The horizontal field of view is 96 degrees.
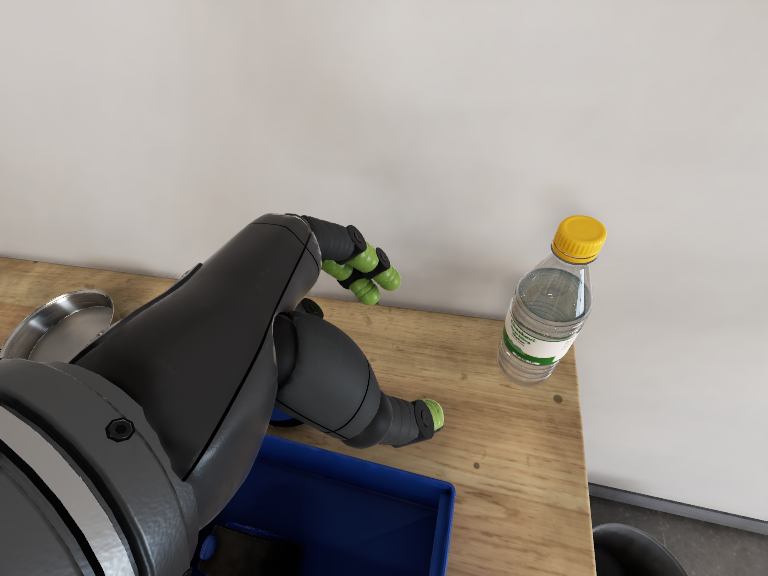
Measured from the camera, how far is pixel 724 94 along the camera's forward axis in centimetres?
21.4

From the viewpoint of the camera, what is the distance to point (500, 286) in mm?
406

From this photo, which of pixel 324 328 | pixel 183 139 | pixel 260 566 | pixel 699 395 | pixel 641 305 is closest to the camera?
pixel 324 328

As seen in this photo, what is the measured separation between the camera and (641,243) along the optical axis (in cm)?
31.4

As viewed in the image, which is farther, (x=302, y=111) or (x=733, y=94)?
(x=302, y=111)

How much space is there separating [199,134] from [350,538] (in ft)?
1.336

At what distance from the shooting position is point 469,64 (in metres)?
0.232

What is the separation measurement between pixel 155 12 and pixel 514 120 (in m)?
0.271

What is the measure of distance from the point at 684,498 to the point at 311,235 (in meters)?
1.267

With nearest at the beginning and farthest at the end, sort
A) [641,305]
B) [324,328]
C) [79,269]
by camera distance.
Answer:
1. [324,328]
2. [641,305]
3. [79,269]

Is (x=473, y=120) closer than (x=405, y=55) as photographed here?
No

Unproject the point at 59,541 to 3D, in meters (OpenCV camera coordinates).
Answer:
(-0.042, 0.033, 0.045)

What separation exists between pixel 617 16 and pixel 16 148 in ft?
1.968

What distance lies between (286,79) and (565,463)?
1.408ft

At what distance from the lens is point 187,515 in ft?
0.210

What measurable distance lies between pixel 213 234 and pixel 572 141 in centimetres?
41.3

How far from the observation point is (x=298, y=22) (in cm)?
23.6

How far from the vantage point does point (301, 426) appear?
40.1 centimetres

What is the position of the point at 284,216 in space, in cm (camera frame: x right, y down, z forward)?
(-3.8, -2.7, 13.3)

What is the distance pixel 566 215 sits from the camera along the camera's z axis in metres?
0.308

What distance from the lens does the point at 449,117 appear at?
0.263m

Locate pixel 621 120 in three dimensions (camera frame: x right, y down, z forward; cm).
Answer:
(16.2, -11.4, 23.8)
